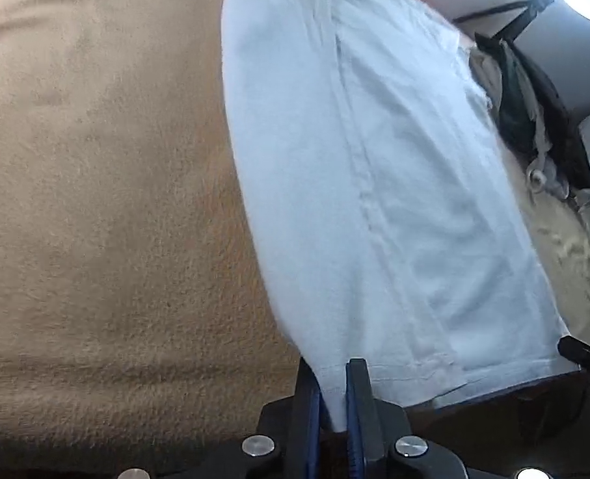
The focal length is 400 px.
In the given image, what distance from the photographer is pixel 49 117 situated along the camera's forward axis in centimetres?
14.0

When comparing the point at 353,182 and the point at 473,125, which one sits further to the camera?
the point at 473,125

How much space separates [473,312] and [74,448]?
0.244 meters

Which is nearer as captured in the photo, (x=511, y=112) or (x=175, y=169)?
(x=175, y=169)

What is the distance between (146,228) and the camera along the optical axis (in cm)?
14.9

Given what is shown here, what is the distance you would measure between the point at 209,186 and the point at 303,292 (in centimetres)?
6.2

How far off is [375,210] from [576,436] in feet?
4.409

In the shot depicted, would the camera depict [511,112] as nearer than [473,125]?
No

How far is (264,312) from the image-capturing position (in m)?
0.164

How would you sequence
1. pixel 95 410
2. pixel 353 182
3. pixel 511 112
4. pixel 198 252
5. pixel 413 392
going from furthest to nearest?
pixel 511 112 → pixel 353 182 → pixel 413 392 → pixel 198 252 → pixel 95 410

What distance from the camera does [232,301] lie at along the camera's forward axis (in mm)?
158

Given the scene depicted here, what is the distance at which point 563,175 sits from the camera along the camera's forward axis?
53.7cm

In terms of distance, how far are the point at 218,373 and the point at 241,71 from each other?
0.153 m

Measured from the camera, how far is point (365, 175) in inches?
9.39

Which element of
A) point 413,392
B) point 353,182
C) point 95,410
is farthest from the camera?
point 353,182

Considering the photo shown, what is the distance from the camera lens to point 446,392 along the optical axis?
19.6 cm

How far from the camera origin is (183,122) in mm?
180

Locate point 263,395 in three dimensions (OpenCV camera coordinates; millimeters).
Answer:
(-13, 60, 146)

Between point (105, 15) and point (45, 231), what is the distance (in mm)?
130

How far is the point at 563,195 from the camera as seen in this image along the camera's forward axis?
1.821 ft

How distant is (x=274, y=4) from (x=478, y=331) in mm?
269

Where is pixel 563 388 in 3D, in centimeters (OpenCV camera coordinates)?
(76.1, 41.9, 89.5)

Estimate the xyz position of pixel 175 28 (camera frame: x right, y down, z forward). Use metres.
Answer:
(-0.071, -0.123, 0.202)
